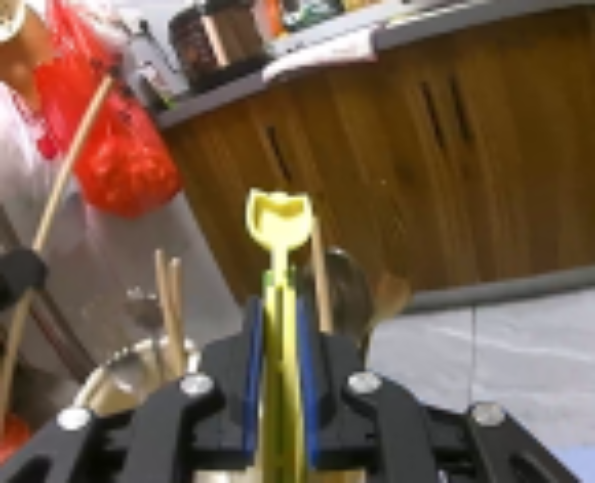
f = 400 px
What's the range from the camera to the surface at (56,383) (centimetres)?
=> Approx. 57.0 centimetres
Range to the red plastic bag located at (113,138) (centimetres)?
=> Approx. 82.9 centimetres
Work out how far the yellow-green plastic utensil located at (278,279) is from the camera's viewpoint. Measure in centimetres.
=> Approx. 13.4 centimetres
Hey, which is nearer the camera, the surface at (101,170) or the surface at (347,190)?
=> The surface at (101,170)
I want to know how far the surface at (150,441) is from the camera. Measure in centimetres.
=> Approx. 6.1 centimetres
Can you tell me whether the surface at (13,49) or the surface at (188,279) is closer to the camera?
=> The surface at (13,49)
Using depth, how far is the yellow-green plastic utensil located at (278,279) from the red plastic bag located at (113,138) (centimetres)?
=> Approx. 85.1 centimetres
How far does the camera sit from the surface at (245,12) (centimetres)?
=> Approx. 104.3 centimetres
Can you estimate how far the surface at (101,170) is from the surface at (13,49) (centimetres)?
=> Approx. 38.9 centimetres
